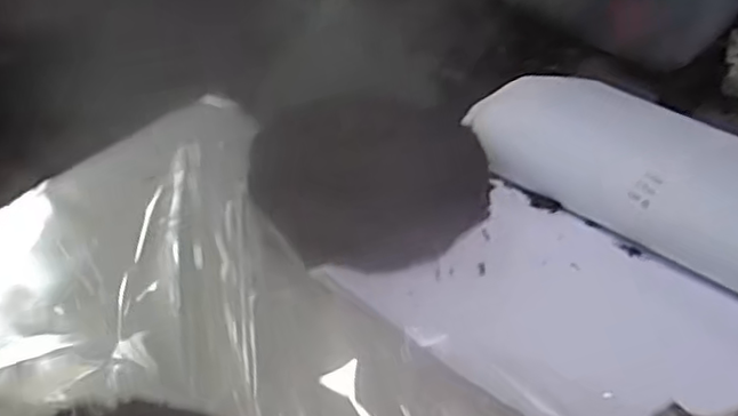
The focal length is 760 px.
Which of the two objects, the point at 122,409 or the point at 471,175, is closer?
the point at 122,409

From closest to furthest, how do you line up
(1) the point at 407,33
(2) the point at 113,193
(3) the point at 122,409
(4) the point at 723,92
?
(3) the point at 122,409, (2) the point at 113,193, (4) the point at 723,92, (1) the point at 407,33

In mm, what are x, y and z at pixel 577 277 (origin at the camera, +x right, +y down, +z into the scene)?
(181, 60, 660)

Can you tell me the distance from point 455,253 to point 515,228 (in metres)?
0.07

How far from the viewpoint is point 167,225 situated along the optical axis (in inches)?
25.71

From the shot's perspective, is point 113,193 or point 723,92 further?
point 723,92

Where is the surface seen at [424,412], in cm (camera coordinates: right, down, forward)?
(4.1, 15.1, 56.1)

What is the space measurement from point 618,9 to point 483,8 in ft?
0.56

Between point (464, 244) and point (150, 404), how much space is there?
30.4 cm

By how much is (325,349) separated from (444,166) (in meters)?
0.19

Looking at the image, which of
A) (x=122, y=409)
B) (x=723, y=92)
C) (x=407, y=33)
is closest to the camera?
(x=122, y=409)

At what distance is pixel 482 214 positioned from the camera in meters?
0.67

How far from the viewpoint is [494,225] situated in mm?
677

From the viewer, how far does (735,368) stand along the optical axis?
0.63m

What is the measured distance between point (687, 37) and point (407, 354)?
54.0 cm

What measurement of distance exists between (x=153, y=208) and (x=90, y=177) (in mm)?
91

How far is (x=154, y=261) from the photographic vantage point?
24.80 inches

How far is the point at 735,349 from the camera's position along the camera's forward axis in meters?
0.63

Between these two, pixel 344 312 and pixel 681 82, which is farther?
pixel 681 82

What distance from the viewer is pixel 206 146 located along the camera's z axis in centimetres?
72.7

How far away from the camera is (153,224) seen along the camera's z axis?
661mm

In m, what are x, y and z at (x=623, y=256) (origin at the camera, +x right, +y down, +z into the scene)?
(0.223, 0.043, 0.667)

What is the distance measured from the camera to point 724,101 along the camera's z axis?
832mm
